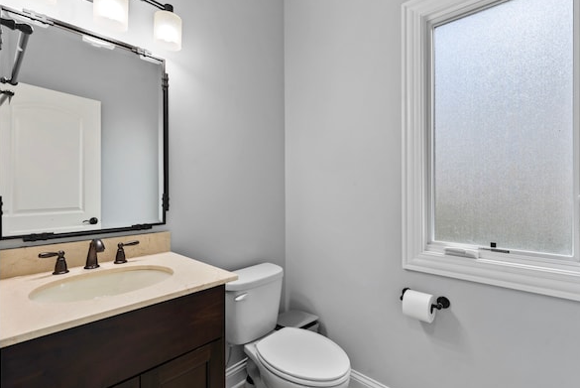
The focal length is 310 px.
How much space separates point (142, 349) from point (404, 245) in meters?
1.23

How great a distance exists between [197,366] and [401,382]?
43.8 inches

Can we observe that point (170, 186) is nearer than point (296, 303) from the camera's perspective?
Yes

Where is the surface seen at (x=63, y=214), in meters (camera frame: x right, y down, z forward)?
(-0.92, 0.08, 1.22)

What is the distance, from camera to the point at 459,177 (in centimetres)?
148

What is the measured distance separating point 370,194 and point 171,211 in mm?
1071

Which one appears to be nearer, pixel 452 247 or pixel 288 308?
pixel 452 247

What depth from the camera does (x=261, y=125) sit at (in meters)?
1.99

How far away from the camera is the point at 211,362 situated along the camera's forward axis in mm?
1124

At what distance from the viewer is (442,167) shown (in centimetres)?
153

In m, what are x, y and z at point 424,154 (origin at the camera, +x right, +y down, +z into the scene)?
(0.67, -0.20, 1.53)

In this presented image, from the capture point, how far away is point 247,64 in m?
1.89

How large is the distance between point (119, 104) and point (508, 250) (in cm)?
185

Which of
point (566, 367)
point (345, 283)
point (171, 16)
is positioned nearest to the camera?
point (566, 367)

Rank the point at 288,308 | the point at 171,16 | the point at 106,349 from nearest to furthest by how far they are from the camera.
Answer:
1. the point at 106,349
2. the point at 171,16
3. the point at 288,308

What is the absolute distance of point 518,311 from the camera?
50.4 inches

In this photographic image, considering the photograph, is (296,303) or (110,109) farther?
(296,303)

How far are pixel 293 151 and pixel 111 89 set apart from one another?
113cm

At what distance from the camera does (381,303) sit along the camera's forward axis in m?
1.68

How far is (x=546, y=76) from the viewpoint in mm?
1252

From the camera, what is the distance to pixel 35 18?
113 centimetres

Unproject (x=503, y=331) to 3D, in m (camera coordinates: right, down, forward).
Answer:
(0.90, 0.58, 1.31)

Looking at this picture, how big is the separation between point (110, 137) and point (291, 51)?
51.8 inches
